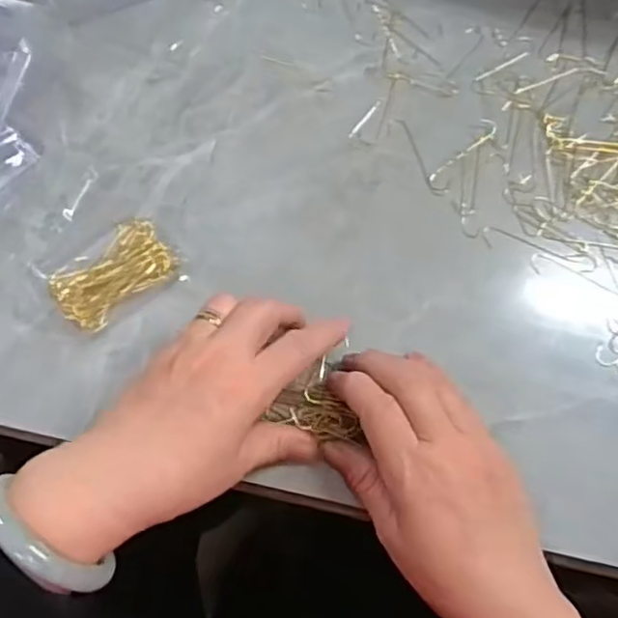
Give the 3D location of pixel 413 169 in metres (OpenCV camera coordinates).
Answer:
(0.068, -0.091, 0.427)

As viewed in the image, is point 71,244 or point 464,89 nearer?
point 71,244

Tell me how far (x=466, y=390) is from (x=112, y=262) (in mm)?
221

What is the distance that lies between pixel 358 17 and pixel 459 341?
24.8cm

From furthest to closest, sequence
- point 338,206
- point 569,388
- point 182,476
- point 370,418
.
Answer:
point 338,206 > point 569,388 > point 370,418 > point 182,476

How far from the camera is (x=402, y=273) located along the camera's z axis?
0.404 m

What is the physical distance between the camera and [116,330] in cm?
38.5

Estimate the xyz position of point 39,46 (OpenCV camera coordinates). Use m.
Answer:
(-0.183, -0.178, 0.445)

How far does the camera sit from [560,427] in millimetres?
371

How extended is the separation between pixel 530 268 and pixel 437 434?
0.142m

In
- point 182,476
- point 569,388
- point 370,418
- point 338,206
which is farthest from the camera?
point 338,206

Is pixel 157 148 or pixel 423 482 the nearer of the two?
pixel 423 482

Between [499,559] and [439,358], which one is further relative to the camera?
[439,358]

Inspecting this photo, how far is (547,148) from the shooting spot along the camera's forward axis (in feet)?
1.434

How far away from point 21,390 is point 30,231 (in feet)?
0.325

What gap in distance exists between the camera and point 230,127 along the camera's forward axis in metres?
0.437

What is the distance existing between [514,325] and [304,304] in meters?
0.127

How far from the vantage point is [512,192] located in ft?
1.388

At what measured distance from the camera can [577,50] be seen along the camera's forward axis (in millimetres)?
466

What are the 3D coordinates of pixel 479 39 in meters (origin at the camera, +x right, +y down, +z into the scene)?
(0.121, -0.192, 0.466)

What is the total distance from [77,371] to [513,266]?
10.59 inches

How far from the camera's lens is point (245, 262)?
0.404 metres

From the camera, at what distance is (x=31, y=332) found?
0.385m
